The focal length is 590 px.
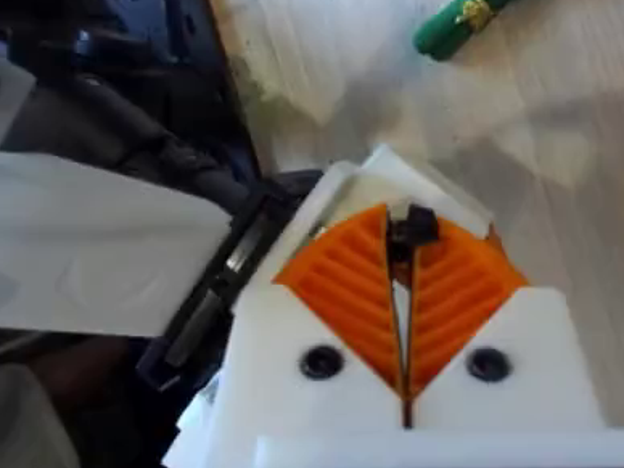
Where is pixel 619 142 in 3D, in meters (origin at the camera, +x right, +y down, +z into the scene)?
(0.187, -0.056, 0.337)

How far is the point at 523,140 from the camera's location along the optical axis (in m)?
0.36

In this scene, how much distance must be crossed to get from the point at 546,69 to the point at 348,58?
13.5 centimetres

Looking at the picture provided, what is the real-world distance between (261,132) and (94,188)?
26.2cm

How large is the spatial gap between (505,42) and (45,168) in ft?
0.94

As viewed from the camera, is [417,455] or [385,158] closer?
[417,455]

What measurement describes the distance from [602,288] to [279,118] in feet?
0.83

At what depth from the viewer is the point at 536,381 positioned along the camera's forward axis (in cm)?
12.2

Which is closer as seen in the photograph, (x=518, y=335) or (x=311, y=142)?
(x=518, y=335)

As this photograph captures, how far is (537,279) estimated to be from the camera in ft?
1.21

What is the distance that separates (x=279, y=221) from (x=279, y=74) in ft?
0.77

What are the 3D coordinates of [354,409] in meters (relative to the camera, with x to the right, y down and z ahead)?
(0.009, 0.035, 0.120)

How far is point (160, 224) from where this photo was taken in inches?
8.44

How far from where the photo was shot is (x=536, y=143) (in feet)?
1.18

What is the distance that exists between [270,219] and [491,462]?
14.4cm

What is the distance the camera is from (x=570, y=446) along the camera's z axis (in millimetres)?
99

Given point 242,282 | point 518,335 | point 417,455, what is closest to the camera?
point 417,455

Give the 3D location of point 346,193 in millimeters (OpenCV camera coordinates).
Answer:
(13, -15, 220)

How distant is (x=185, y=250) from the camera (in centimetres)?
22.4

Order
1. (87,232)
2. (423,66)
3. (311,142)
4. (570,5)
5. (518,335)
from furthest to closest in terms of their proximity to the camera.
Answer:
(311,142) → (423,66) → (570,5) → (87,232) → (518,335)

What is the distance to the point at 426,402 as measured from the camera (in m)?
0.12

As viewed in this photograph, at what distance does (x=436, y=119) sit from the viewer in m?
0.39

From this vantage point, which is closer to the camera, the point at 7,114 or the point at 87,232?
the point at 7,114
